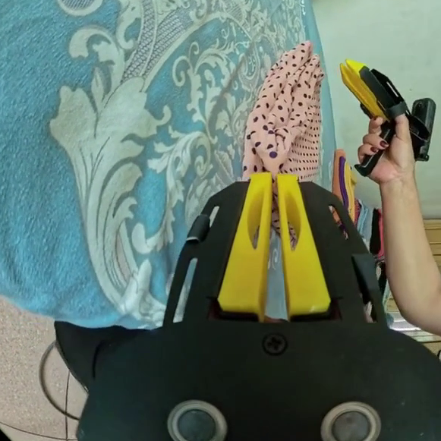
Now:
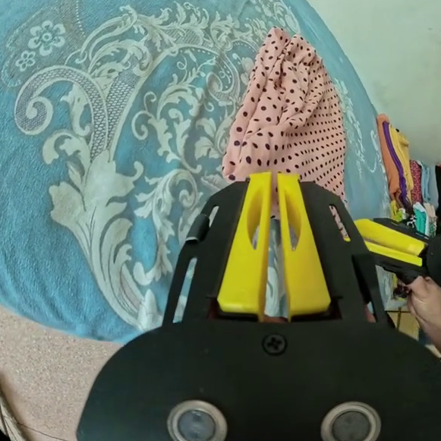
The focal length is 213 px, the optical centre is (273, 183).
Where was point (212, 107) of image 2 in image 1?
[236, 86]
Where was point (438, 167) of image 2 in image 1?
[376, 210]
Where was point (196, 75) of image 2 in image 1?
[233, 50]
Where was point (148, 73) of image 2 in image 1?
[200, 24]
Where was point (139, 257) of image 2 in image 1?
[142, 218]
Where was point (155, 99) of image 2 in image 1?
[198, 52]
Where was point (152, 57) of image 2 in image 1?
[206, 11]
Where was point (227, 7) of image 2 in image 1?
[266, 2]
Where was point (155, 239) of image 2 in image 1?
[164, 200]
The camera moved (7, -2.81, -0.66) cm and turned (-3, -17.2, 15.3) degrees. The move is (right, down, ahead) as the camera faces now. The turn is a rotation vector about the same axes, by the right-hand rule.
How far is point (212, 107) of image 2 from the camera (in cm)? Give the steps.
Match in image 1: (236, 86)
Lens distortion: too large to triangulate
Depth by eye ≈ 24.0 cm
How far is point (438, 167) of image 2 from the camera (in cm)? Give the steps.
Match in image 1: (376, 210)
Lens distortion: too large to triangulate
Depth by eye ≈ 132.9 cm
